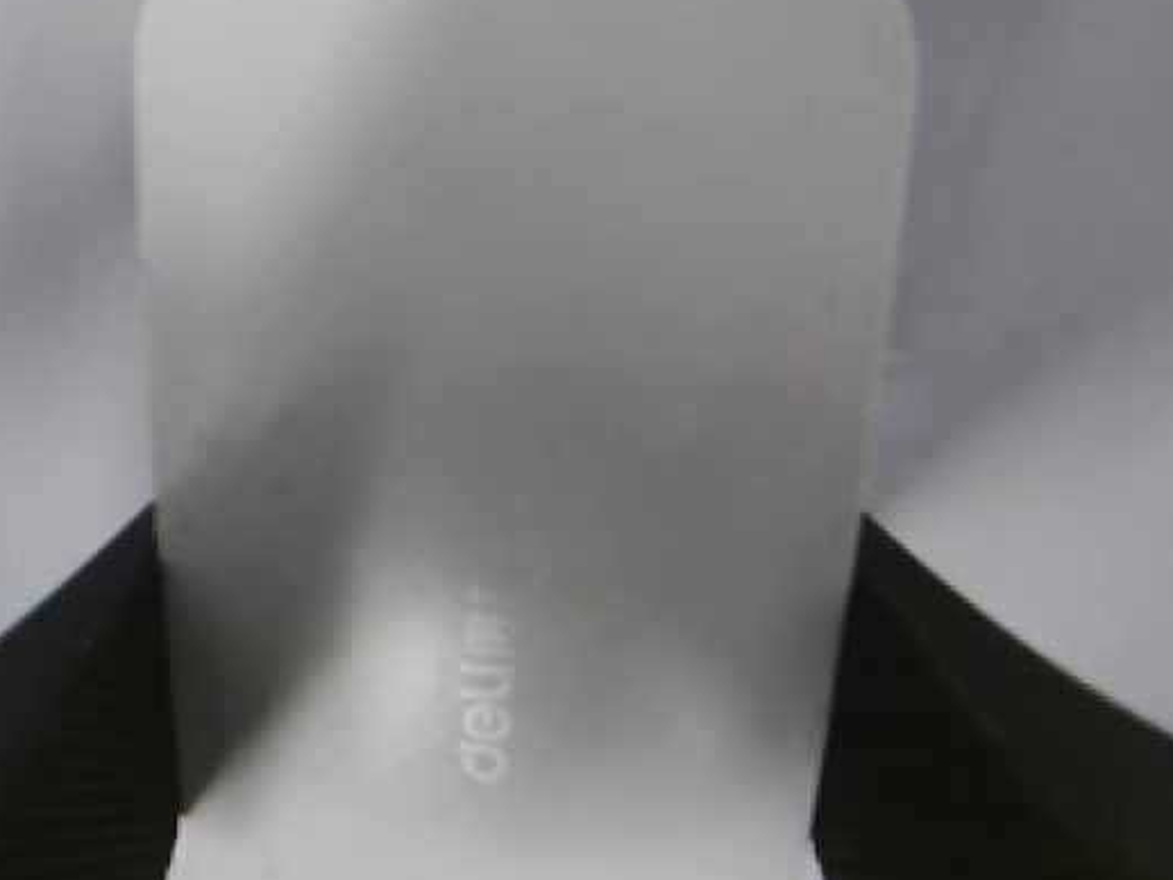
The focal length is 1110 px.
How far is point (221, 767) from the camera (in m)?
0.103
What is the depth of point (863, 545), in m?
0.102
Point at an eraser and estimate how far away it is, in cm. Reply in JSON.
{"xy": [520, 345], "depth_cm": 9.1}
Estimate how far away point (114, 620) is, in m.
0.090
